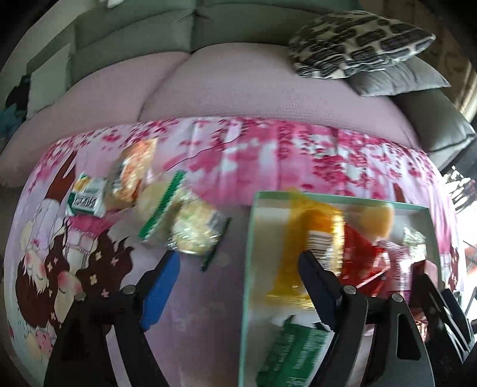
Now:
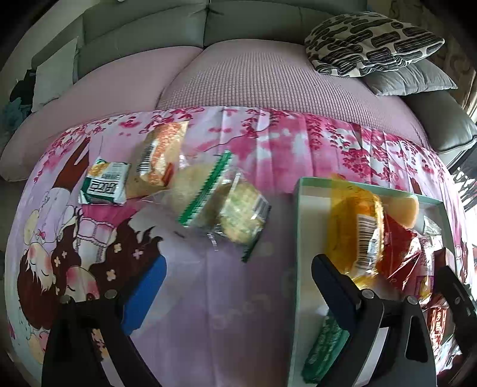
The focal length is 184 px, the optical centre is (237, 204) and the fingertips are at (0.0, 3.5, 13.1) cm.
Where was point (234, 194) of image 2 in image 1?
[185, 211]
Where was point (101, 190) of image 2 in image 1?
[83, 204]
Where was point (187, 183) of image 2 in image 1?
[147, 201]
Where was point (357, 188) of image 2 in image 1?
[313, 202]
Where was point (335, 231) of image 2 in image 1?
[288, 245]
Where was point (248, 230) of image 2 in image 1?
[202, 244]
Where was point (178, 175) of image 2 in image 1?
[142, 192]
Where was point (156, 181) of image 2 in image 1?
[126, 197]
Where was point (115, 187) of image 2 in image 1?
[94, 201]
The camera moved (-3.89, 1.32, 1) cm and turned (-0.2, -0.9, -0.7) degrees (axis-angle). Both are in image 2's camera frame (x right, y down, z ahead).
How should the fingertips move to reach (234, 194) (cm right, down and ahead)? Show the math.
In image 1: (185, 211)
Lens distortion: small
With the camera's turn undone = (185, 211) rotated by (0.2, 0.9, 0.7) degrees = (188, 210)
Parallax in x = 188 - 234 = -46 px
Pixels from centre = 188 - 237 = -49 px
Depth = (focal length * move right - pixels from centre * move ahead) / parallax = (184 * (-3.89) - (-49) * 1) / (-46) = (-715.76 - (-49)) / (-46) = -666.76 / (-46) = 14.5 cm
Right of the camera = (x - centre x) * depth / focal length = (234 - 237) * 14.5 / 184 = -0.2 cm
Down from the camera = (y - centre y) * depth / focal length = (194 - 204) * 14.5 / 184 = -0.8 cm
From the fingertips = (right, down, depth) - fingertips = (-0.2, -0.8, 14.5) - (0.0, 3.5, 13.1) = (-0.2, -4.3, 1.4) cm
Between the fingers? no
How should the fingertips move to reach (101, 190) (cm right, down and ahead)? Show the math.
In image 1: (83, 204)
Lens distortion: too large to triangulate
Depth by eye: about 16.9 cm
Right of the camera: about -15.8 cm
Down from the camera: about -1.7 cm
From the fingertips = (right, down, depth) - fingertips = (-15.8, -1.7, 16.9) - (0.0, 3.5, 13.1) = (-15.8, -5.2, 3.8) cm
Between the fingers? no
